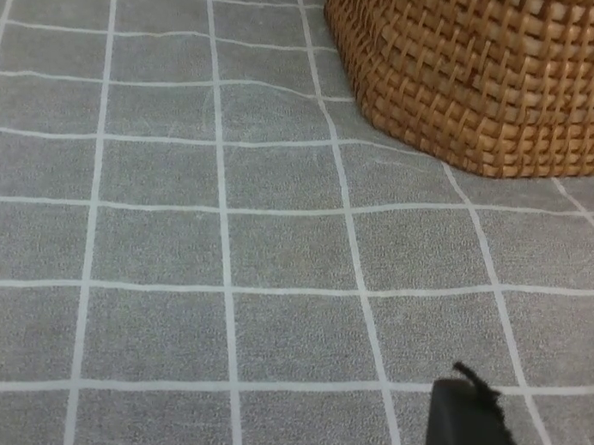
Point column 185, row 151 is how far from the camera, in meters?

~0.315 m

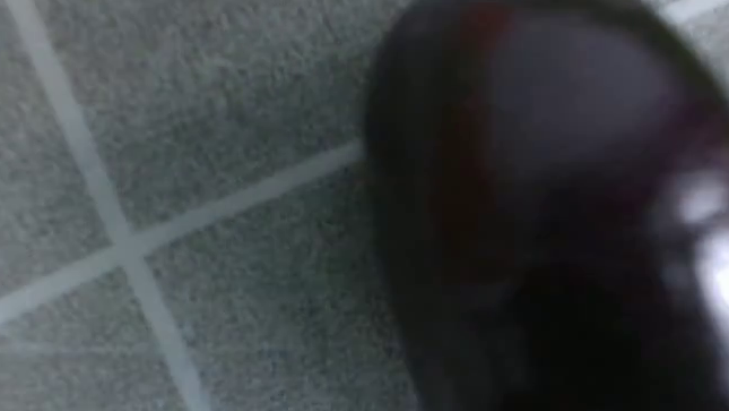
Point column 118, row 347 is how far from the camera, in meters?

~0.130 m

